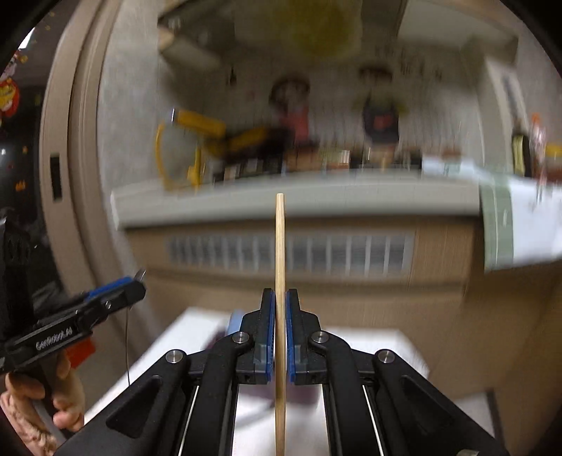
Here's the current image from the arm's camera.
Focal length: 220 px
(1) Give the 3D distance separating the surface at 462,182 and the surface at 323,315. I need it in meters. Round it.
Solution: 0.39 m
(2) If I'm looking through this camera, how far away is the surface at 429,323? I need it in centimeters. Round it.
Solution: Roughly 37 cm from the viewpoint.
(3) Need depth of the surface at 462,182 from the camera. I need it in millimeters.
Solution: Maybe 260 mm.
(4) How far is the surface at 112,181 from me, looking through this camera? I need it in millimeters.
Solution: It's about 519 mm away.
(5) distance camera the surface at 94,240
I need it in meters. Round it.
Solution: 0.46 m or so.
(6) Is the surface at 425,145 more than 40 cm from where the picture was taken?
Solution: Yes
